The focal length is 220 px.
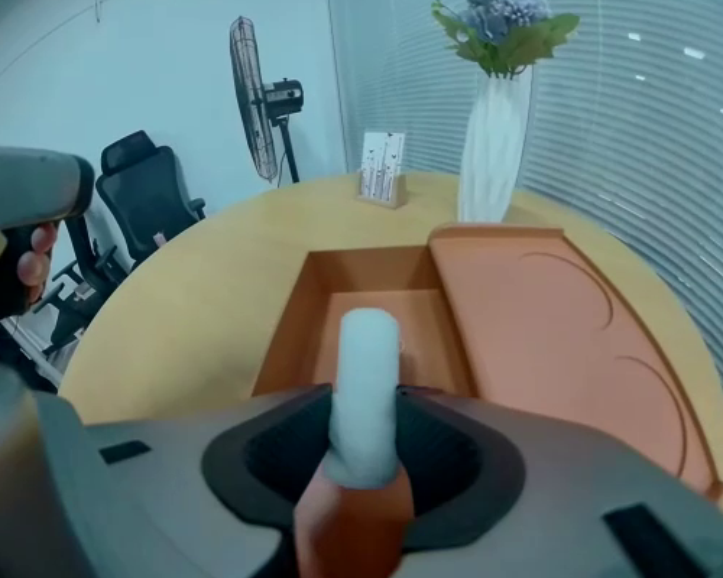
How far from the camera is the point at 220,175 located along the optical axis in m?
1.199

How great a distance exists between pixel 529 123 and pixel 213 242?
79.3cm

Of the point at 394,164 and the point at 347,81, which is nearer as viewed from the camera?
the point at 394,164

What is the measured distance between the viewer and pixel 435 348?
17.3 cm

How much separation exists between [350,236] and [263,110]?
915mm

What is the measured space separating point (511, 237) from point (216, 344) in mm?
302

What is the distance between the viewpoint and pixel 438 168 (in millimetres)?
730

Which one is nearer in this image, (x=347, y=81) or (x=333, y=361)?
(x=333, y=361)

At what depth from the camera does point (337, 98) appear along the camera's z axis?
3.625 ft

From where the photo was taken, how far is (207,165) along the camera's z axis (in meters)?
1.120

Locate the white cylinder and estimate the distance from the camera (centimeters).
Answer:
(369, 376), 11.2 centimeters

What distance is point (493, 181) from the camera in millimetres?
222

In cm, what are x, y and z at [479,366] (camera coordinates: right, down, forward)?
(5.8, 3.9, 9.8)

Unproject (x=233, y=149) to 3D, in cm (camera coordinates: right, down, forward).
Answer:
(-83.6, -90.2, 113.7)

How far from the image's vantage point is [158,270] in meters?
0.312

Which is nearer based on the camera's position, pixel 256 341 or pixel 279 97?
pixel 256 341

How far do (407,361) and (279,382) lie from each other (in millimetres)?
97

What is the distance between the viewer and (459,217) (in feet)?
0.985
